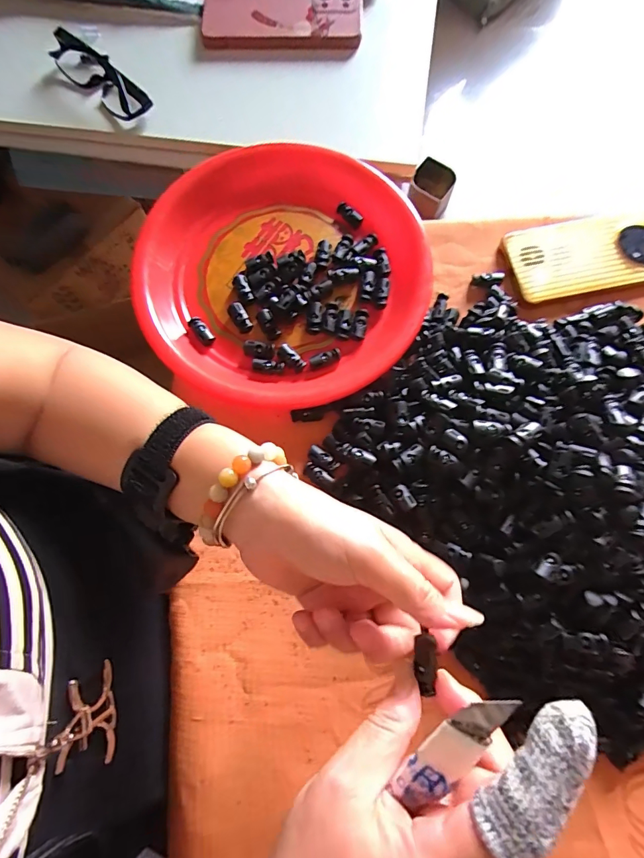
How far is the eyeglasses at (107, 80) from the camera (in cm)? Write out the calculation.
Edge pixels: (53, 34), (150, 110)
Actual size ≈ 12.3 cm
Apparent size = √((150 - 53)² + (110 - 34)²) = 123 px
Focal length ≈ 420 px
Depth = focal length · actual size / apparent size = 420 · 12.3 / 123 = 42.0 cm
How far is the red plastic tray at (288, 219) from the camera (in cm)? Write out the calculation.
Edge pixels: (130, 277), (433, 277)
Actual size ≈ 27.6 cm
Apparent size = 433 - 130 = 303 px
Depth = focal length · actual size / apparent size = 420 · 27.6 / 303 = 38.3 cm
